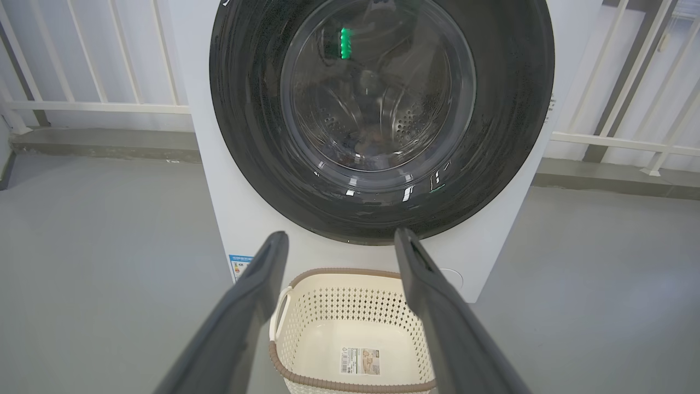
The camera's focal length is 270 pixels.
<question>Is pixel x=321, y=152 more than 20 centimetres from where the picture was taken? Answer in JSON.</question>
<answer>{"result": true}</answer>
<question>the depth at pixel x=362, y=360? Report lengths in centimetres. Answer in JSON.</question>
<answer>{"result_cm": 48.9}</answer>
<question>I want to know how far pixel x=423, y=173 is from the camera. Report lengths in centimetres. Answer in JSON.</question>
<answer>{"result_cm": 44.2}</answer>
<question>From where this photo was taken, how far away is pixel x=271, y=50? Report lengths in centimetres. Answer in JSON.</question>
<answer>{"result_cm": 34.8}</answer>
<question>In this picture, how far from the camera is pixel x=123, y=24? Report lengths in centimetres. Answer in JSON.</question>
<answer>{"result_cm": 90.2}</answer>
<question>Depth of pixel x=365, y=273 from the viewer? Report lengths in centimetres. Answer in JSON.</question>
<answer>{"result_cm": 52.4}</answer>
<question>How far is pixel x=362, y=360 to pixel x=123, y=24? Report lengths in centimetres. Answer in JSON.</question>
<answer>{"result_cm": 128.3}</answer>
